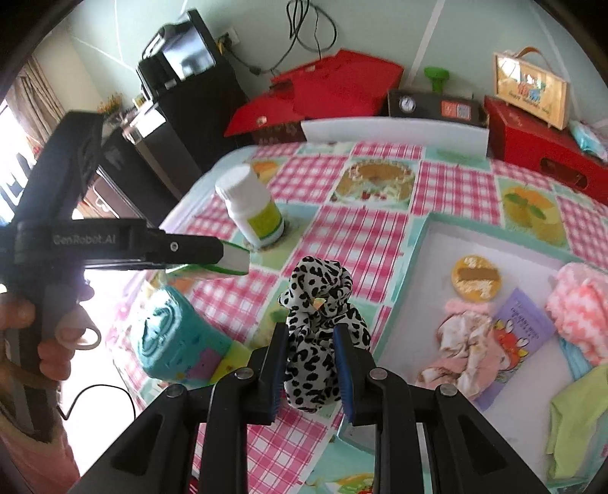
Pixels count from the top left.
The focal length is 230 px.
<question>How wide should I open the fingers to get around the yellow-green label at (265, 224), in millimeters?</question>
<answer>Around 42 millimeters</answer>
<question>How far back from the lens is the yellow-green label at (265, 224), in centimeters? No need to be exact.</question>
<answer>Around 28 centimeters</answer>
